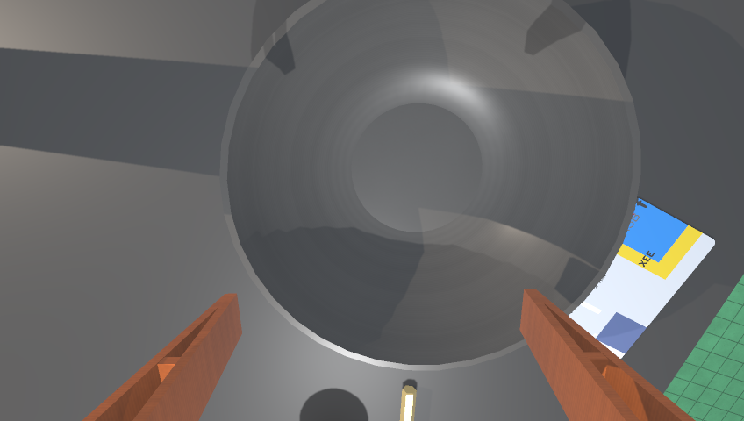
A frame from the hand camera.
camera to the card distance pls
22.6 cm

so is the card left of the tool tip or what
no

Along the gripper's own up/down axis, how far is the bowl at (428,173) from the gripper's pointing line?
1.7 cm up

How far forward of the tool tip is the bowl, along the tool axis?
10.6 cm

